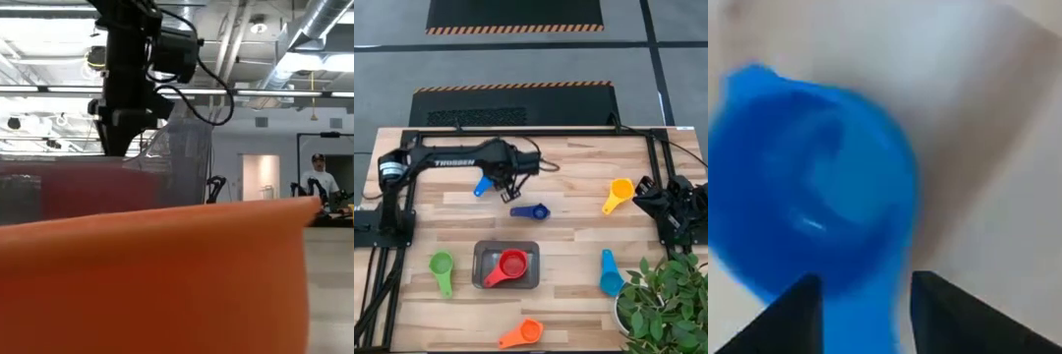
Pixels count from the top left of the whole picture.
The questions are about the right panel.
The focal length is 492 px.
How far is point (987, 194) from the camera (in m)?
0.192
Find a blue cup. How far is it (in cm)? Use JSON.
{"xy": [808, 205], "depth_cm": 21.1}
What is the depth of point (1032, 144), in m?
0.181
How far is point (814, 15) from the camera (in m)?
0.198
